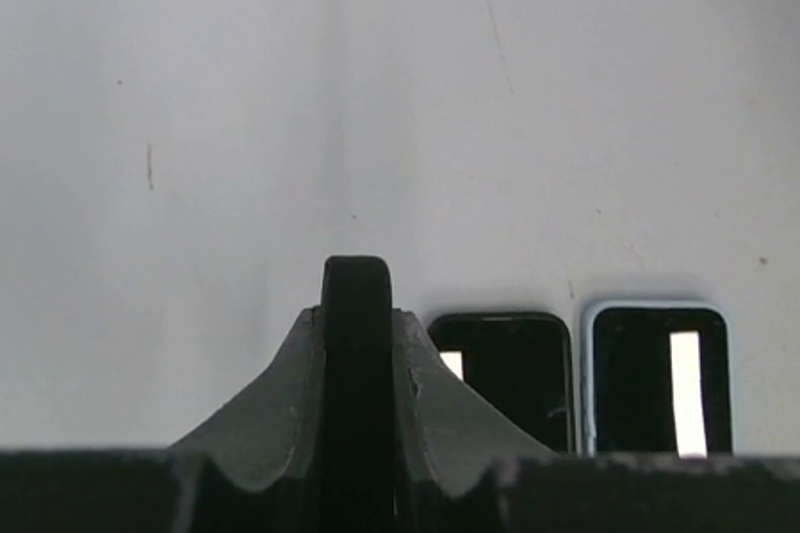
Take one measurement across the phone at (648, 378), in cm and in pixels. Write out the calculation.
Real size ≈ 7.7 cm
Edges: (581, 378), (729, 378)
Size in the image = 729 - 581 = 148 px
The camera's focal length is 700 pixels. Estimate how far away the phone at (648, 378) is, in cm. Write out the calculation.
Depth = focal length * real size / size in the image = 700 * 7.7 / 148 = 36.4 cm
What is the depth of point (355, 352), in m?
0.118
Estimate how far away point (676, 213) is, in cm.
37.9
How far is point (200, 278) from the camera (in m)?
0.380
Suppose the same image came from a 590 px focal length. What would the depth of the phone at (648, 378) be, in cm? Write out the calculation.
Depth = focal length * real size / size in the image = 590 * 7.7 / 148 = 30.7 cm
